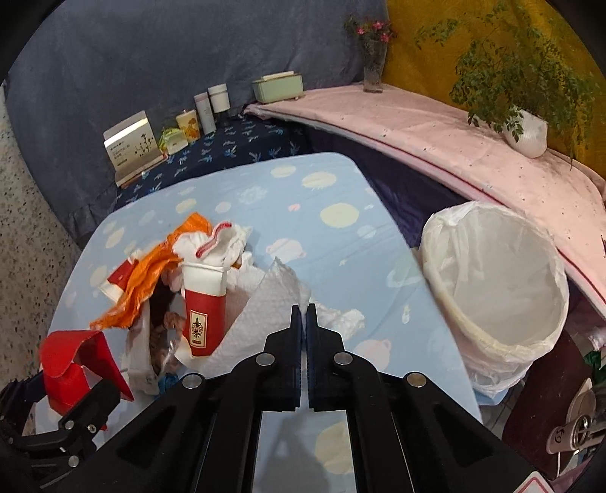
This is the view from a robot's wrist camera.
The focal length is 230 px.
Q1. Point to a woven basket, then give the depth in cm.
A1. I don't see the woven basket anywhere in the frame.

Q2. What is the true 3D distance from the point at (x=222, y=226) to the point at (x=142, y=241)?
A2. about 22.5 cm

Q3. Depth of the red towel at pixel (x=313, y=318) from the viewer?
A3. I'd need a view that shows the red towel, and this one doesn't.

Q4. Estimate the camera's range to the point at (x=325, y=280).
A4. about 25.8 cm

Q5. The point at (x=133, y=97) is how far from the white paper towel at pixel (x=264, y=307)?
A5. about 104.3 cm

